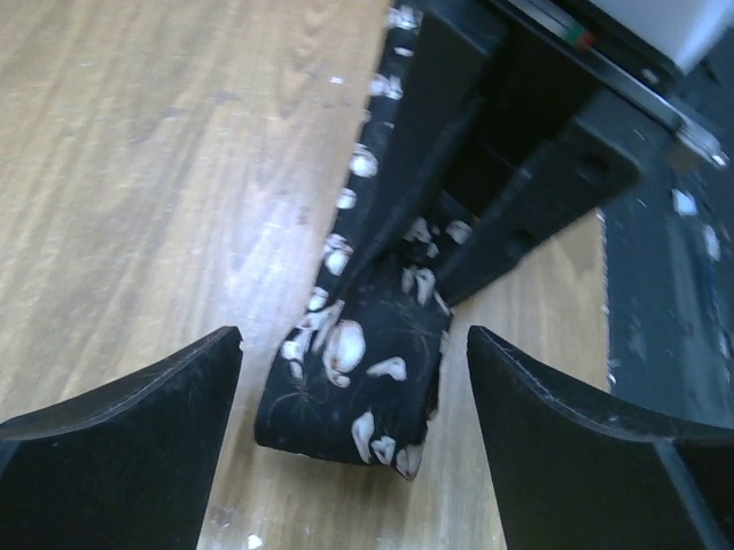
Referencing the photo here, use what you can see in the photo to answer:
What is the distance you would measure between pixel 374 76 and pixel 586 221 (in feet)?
0.480

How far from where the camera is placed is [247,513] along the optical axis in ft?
0.555

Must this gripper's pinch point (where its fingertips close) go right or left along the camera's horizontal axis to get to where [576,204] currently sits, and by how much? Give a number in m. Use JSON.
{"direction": "right", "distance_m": 0.060}

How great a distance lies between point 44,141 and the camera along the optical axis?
8.45 inches

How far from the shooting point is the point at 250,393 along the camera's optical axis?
0.186 m

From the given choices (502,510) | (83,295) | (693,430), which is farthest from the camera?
(83,295)

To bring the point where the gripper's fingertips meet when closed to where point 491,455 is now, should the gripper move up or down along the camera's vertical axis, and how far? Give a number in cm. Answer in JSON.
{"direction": "down", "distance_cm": 2.9}

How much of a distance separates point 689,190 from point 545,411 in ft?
0.840

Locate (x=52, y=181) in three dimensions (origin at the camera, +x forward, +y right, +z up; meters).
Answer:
(0.208, -0.149, 0.046)

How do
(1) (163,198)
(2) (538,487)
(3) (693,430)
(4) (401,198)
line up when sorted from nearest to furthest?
(3) (693,430)
(2) (538,487)
(4) (401,198)
(1) (163,198)

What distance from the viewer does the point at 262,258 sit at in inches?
8.24

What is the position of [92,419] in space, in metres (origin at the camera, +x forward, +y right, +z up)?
(0.076, -0.047, -0.024)

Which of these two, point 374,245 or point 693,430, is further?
point 374,245

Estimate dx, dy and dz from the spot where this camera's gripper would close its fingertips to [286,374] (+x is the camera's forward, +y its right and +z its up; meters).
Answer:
(0.002, -0.022, -0.013)

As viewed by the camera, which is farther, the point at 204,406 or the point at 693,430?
the point at 204,406

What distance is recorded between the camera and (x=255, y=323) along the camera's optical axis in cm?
19.7

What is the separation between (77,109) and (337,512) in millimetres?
228

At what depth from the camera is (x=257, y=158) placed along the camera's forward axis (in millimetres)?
229

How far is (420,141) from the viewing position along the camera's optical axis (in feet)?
0.436

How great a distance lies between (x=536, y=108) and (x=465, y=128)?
0.069ft

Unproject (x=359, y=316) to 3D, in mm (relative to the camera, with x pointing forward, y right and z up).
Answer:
(145, -3, -12)

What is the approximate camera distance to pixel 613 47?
107mm

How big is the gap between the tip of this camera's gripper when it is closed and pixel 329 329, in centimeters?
0.7

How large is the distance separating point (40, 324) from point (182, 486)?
124mm

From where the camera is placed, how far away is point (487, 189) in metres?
0.174

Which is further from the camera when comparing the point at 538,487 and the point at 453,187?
the point at 453,187

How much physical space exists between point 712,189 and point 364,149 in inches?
8.38
